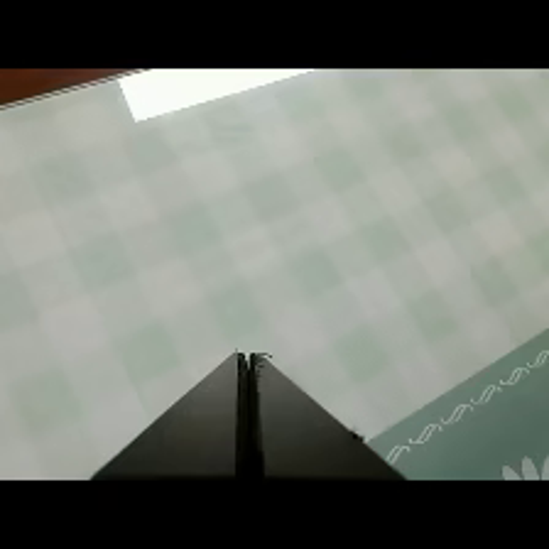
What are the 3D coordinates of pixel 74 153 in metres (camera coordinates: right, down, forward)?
(-0.146, -0.105, 0.473)

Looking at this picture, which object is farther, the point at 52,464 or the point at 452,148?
the point at 452,148

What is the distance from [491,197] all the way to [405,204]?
9.5cm

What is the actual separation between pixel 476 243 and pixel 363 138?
0.14 m

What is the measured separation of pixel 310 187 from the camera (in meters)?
0.52

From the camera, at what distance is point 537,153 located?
60.2 centimetres

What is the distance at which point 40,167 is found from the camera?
0.46 meters

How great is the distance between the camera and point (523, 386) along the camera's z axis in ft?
1.65

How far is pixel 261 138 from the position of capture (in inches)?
20.62

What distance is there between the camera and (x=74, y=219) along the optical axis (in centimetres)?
45.4

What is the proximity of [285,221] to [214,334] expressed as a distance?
0.390 feet

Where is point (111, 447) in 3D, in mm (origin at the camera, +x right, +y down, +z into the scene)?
(-99, 112, 402)

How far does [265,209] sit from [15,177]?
19.9 centimetres

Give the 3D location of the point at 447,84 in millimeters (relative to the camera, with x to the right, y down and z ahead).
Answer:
(197, -206, 606)

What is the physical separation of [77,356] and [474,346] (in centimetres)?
32.4

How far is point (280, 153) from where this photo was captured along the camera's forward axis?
0.52m

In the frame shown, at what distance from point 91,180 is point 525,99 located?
1.510ft

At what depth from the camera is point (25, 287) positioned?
426mm

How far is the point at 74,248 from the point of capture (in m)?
0.45
